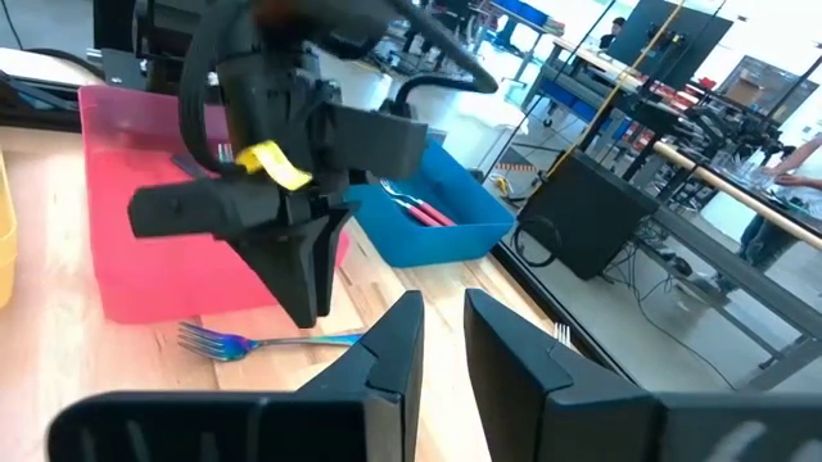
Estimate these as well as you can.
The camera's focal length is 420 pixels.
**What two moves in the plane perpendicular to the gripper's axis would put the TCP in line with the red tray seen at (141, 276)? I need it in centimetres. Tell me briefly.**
You'd move 18.5 centimetres left and 6.6 centimetres down.

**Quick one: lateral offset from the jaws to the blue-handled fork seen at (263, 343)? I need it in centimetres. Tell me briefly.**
Maybe 12.4 centimetres left.

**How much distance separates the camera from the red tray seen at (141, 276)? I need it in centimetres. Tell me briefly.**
27.0 centimetres.

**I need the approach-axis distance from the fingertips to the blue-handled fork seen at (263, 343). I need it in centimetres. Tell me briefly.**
The blue-handled fork seen at (263, 343) is 18.0 centimetres ahead.

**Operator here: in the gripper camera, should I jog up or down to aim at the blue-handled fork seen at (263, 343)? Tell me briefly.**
Down in the wrist-cam view.

